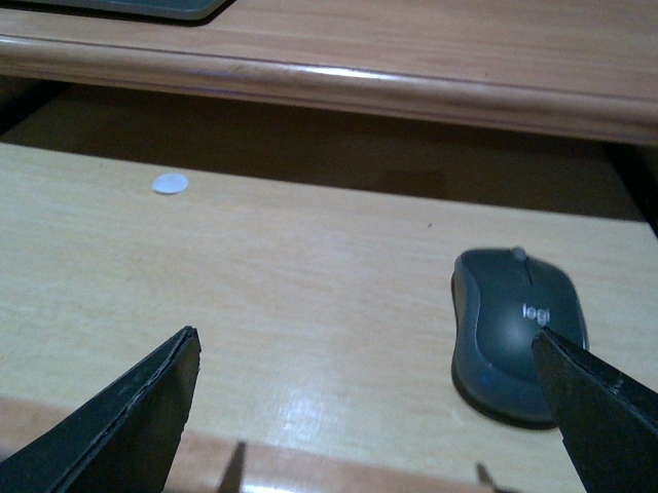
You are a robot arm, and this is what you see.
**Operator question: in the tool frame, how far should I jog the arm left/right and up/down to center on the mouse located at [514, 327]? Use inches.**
2.7 in to the right, 1.7 in down

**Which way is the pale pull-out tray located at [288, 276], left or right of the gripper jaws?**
left

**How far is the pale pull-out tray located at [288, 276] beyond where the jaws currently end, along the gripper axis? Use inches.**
4.7 in

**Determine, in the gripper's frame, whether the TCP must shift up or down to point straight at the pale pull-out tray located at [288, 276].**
down

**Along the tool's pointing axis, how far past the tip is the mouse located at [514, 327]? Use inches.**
2.2 in

